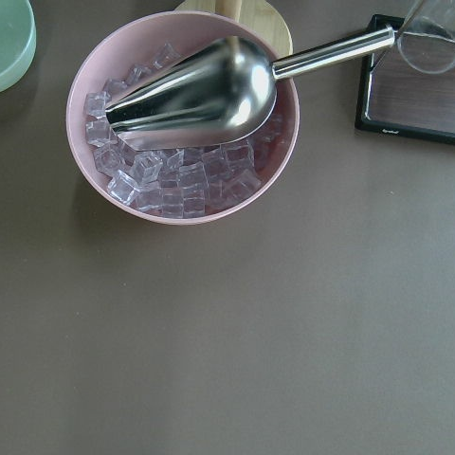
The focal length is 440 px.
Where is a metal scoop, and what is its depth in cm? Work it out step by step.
Position in the image: (203, 90)
Endpoints: (228, 36), (270, 112)
Size in pixels = √((270 − 228)² + (112 − 36)²) = 87 px
Real size ≈ 7.3 cm
Distance from the camera = focal length × real size ÷ size in pixels = 440 × 7.3 ÷ 87 = 36.9 cm
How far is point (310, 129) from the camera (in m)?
0.46
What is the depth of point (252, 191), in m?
0.37
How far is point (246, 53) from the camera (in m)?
0.36
